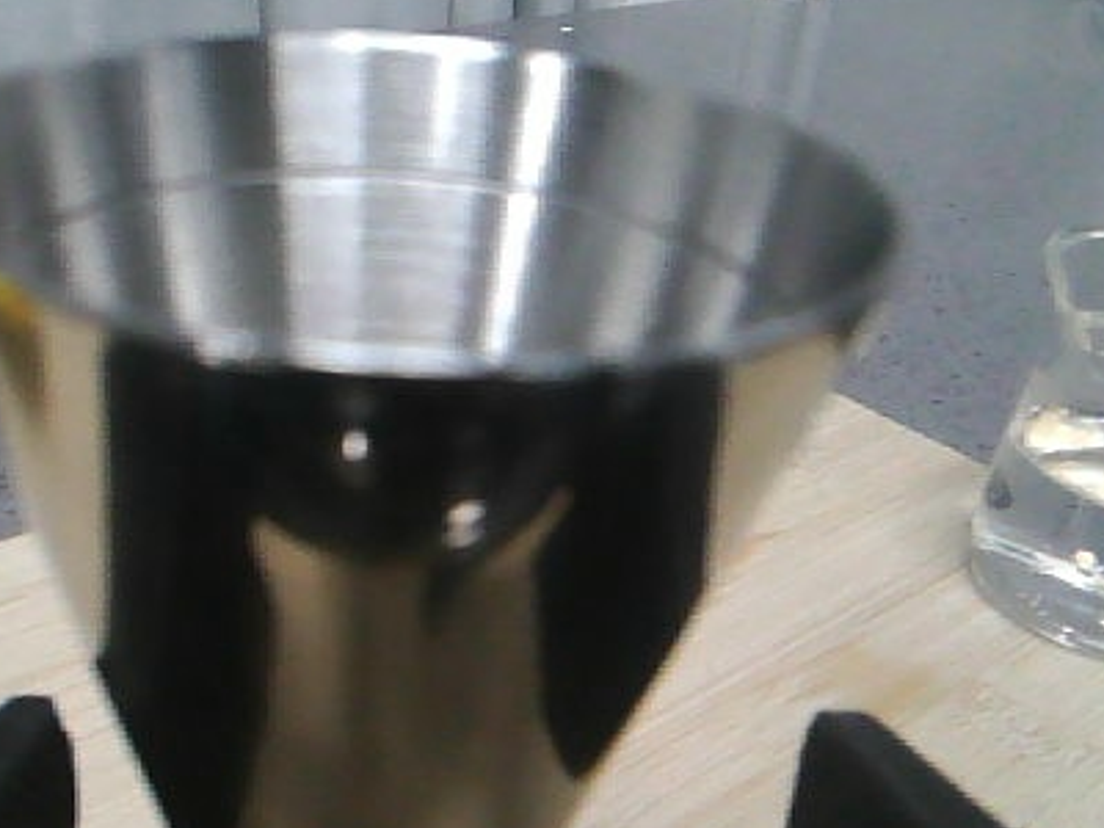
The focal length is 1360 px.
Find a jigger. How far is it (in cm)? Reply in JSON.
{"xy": [387, 523], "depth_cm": 5.0}
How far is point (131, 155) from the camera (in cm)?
7.3
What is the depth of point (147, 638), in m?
0.057
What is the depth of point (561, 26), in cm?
69.5
